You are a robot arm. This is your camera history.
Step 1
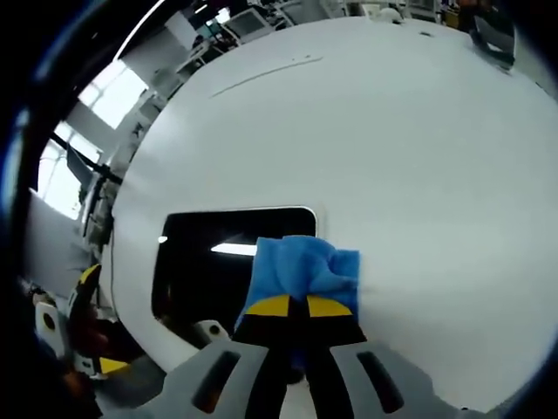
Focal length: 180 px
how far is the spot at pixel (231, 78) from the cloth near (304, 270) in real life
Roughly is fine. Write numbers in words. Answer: Fifty-two centimetres
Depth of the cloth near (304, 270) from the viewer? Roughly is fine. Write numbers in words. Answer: Eleven centimetres
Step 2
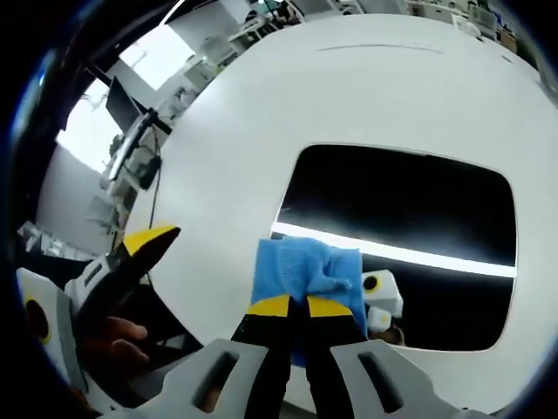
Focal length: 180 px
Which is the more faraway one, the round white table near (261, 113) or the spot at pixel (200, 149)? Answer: The spot at pixel (200, 149)
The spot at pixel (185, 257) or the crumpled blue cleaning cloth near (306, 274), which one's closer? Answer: The crumpled blue cleaning cloth near (306, 274)
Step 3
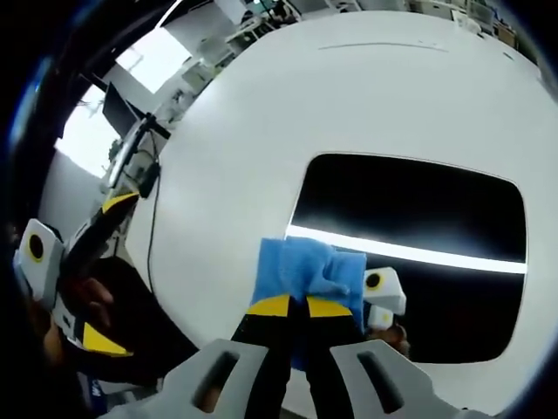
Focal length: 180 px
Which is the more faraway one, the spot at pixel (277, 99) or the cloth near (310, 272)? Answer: The spot at pixel (277, 99)
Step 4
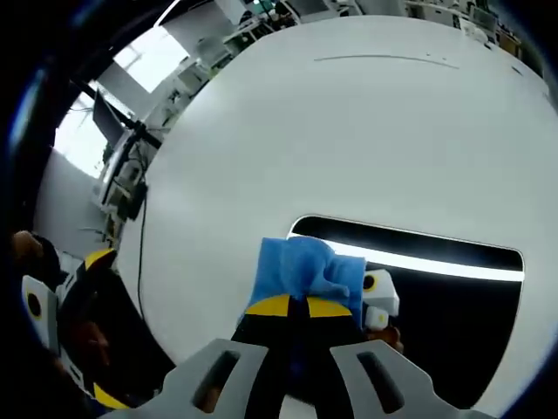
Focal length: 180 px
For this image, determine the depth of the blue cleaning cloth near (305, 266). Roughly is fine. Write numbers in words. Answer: Eleven centimetres
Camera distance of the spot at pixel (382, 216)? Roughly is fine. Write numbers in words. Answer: Thirteen centimetres
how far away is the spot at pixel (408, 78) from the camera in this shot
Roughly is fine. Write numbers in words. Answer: Seventeen centimetres
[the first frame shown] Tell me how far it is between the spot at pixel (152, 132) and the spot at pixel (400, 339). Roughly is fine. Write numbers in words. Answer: Eighty-seven centimetres
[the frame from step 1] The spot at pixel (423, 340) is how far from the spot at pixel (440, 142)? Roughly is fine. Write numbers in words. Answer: Eighteen centimetres
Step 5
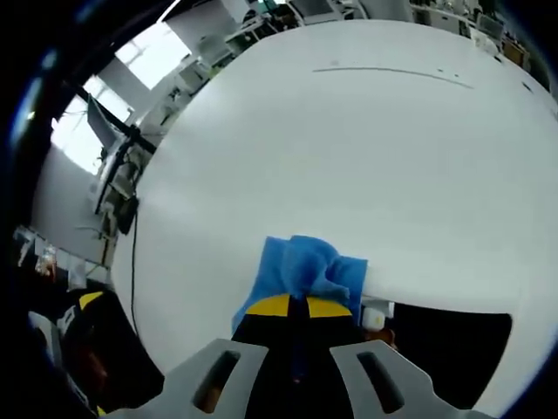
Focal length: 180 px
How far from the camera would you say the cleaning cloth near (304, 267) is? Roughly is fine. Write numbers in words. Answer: Eleven centimetres
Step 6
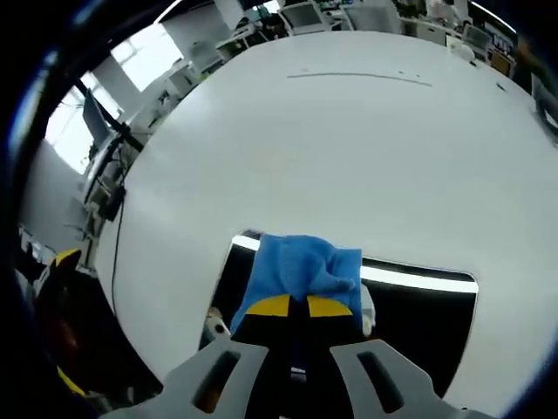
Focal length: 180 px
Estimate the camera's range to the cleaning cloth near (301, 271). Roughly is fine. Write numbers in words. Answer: Ten centimetres
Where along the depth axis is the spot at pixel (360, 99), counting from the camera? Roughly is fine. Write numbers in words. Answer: Twenty-two centimetres
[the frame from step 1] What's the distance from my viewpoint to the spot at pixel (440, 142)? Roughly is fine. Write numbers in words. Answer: Thirteen centimetres
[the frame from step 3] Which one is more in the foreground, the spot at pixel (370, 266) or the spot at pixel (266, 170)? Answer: The spot at pixel (370, 266)
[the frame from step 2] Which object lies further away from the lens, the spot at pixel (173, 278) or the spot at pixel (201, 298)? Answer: The spot at pixel (173, 278)
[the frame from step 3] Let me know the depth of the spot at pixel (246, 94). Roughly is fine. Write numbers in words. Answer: Thirty-one centimetres
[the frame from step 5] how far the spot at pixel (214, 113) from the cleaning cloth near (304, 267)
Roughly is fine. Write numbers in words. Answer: Thirty-eight centimetres
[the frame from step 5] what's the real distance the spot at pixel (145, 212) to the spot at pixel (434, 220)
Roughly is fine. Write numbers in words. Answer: Forty-seven centimetres
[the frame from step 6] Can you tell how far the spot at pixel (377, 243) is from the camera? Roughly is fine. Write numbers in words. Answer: Fourteen centimetres
